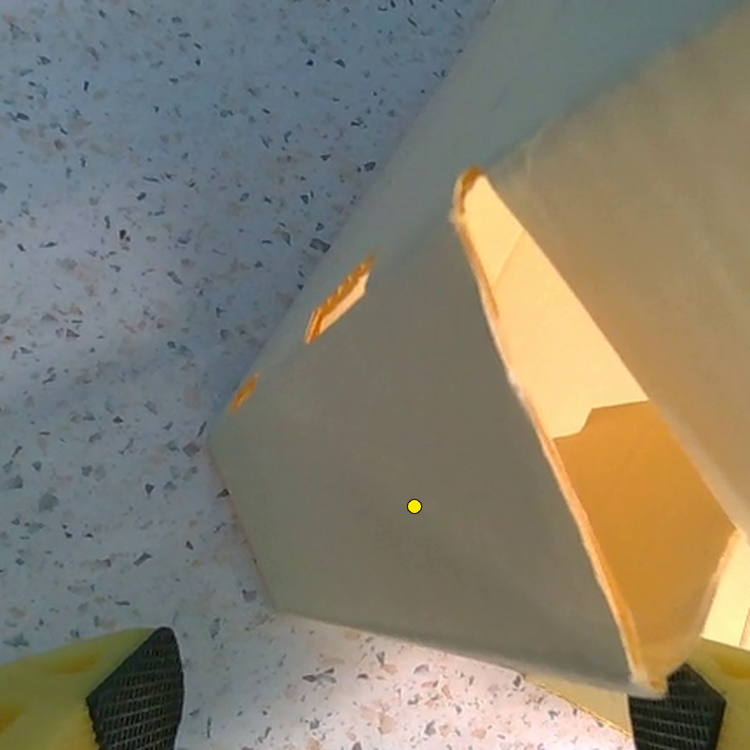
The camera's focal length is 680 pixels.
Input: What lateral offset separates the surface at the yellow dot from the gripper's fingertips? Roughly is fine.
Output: Right 1 mm
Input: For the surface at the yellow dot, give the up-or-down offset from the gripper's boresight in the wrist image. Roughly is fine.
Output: Up 28 mm
